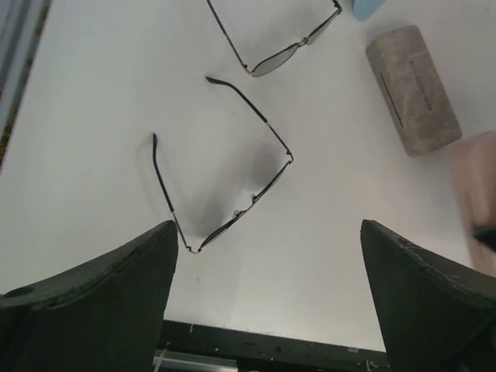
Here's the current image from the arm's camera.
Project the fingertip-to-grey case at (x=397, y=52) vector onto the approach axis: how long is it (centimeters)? About 31 centimeters.
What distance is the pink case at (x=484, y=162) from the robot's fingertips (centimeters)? Something like 25 centimeters.
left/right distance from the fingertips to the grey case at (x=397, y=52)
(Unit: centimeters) From here, 16 centimeters to the right.
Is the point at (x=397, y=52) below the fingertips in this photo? No.
